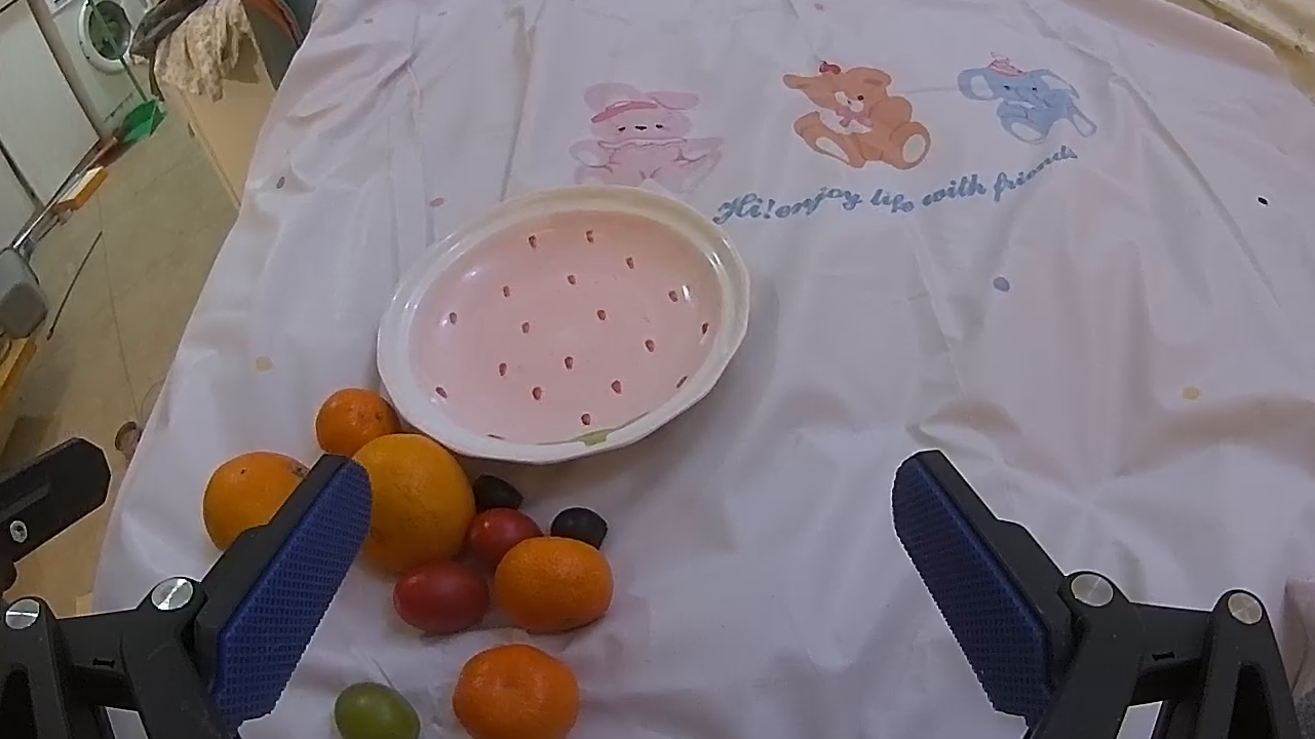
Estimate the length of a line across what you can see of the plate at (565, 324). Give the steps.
Real size ≈ 19.9 cm
Edges: (380, 369), (747, 277)
Size in pixels = √((747 - 380)² + (369 - 277)²) = 378 px
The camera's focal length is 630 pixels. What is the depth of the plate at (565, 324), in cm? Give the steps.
Depth = focal length × real size / size in pixels = 630 × 19.9 / 378 = 33.2 cm
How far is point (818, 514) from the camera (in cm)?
24.3
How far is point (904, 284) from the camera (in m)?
0.333
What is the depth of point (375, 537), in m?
0.235
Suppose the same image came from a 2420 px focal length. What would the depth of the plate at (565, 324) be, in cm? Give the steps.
Depth = focal length × real size / size in pixels = 2420 × 19.9 / 378 = 127.4 cm
